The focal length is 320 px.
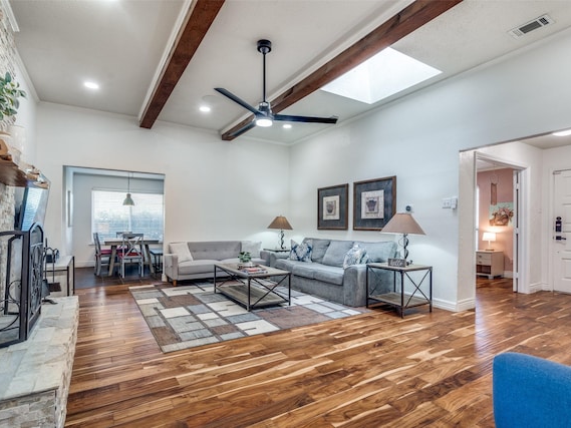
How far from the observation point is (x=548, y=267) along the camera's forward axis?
575cm

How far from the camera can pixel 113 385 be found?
2252 millimetres

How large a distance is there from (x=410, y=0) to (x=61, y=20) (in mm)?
3280

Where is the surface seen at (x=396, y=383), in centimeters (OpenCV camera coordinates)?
(81, 124, 231)

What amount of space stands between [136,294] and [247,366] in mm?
3232

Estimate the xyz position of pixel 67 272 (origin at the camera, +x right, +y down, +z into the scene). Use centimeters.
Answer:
(-291, 78, 425)

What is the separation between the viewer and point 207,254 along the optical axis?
6.39 m

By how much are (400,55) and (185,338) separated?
4644 mm

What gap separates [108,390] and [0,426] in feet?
2.40

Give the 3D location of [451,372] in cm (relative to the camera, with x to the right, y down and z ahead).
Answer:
(130, 124, 249)

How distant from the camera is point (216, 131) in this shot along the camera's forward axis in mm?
6787

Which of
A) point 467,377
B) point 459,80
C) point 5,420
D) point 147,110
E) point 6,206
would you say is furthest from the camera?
point 147,110

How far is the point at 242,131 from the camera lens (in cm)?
527

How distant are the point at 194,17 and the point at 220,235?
4.69 m

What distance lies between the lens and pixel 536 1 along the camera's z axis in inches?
109

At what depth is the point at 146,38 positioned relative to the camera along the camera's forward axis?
11.2 feet

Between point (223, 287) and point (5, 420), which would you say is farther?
point (223, 287)

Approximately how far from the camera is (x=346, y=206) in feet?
19.5

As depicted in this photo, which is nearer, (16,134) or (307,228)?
(16,134)

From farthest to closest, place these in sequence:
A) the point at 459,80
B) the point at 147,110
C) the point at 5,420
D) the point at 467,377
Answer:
the point at 147,110
the point at 459,80
the point at 467,377
the point at 5,420

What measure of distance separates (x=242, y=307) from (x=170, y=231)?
2793 millimetres

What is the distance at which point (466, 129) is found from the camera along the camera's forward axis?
406 centimetres

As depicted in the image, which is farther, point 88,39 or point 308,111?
point 308,111
